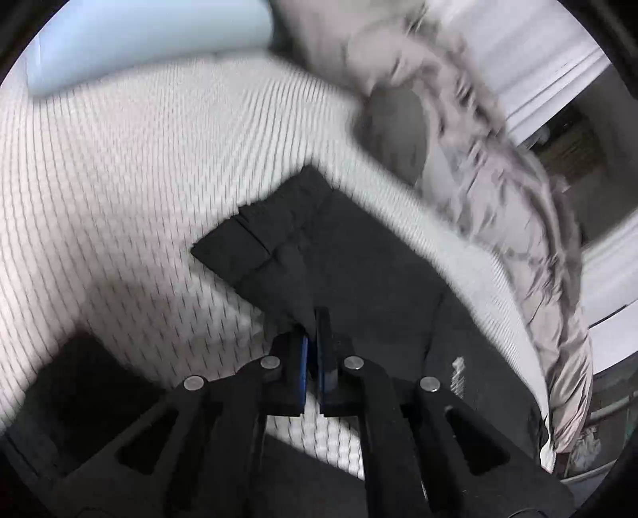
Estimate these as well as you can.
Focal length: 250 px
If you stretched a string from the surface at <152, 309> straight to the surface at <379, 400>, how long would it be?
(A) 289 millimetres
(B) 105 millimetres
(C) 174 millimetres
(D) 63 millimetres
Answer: (B) 105 millimetres
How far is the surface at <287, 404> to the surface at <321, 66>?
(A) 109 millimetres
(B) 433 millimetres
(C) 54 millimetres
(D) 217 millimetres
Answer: (B) 433 millimetres
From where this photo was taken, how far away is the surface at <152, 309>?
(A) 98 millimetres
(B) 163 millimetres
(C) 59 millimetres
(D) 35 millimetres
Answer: (A) 98 millimetres
